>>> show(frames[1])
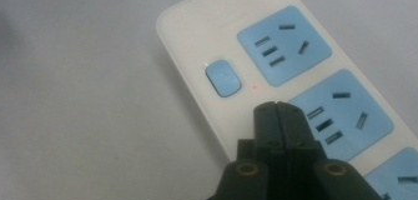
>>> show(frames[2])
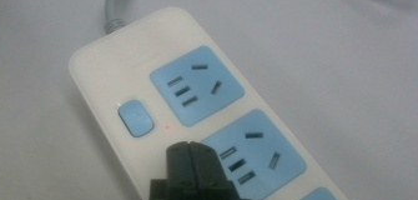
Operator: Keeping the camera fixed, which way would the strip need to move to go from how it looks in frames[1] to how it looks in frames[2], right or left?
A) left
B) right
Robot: A
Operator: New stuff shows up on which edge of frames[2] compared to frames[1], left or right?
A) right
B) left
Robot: A
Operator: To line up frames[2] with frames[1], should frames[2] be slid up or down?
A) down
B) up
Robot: B
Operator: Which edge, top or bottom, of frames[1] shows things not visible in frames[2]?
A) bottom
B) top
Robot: A
